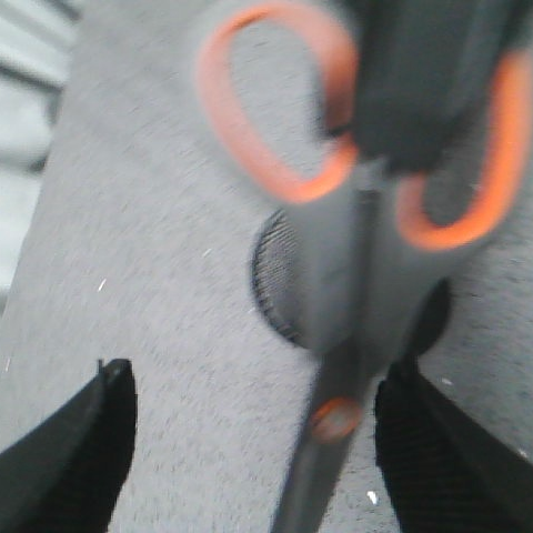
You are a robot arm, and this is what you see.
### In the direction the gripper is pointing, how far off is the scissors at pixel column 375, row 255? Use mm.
21

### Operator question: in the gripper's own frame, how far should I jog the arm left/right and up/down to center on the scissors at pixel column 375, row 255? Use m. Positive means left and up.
[-0.028, 0.025]

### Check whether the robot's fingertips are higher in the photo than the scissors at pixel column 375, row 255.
no

